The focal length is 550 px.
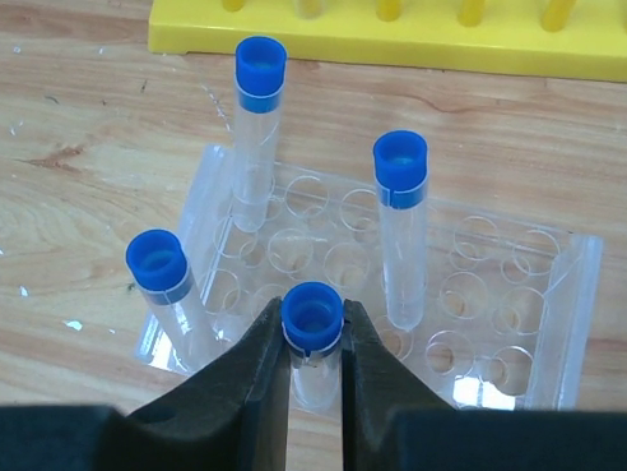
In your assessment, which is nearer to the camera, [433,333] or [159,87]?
[433,333]

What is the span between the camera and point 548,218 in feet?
0.67

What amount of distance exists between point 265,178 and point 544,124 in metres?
0.11

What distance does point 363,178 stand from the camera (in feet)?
0.71

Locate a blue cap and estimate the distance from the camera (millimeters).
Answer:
(314, 317), 115 millimeters

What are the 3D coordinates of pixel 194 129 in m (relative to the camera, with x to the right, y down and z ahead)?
(-0.049, -0.044, 0.231)

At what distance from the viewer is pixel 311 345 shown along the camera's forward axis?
112 mm

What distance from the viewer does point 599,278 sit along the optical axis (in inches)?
7.67

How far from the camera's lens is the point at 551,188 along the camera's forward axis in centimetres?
20.6

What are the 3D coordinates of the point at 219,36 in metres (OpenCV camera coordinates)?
(-0.038, -0.082, 0.229)

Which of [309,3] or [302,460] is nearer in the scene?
[302,460]

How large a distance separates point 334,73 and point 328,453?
0.15 m

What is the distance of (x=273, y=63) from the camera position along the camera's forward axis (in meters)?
0.14

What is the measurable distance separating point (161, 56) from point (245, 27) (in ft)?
0.14

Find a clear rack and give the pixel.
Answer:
(519, 312)

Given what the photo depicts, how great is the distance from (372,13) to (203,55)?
0.246ft

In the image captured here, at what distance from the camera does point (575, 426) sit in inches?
1.28

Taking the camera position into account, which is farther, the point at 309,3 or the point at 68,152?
the point at 68,152

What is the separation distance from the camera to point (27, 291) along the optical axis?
0.22 metres
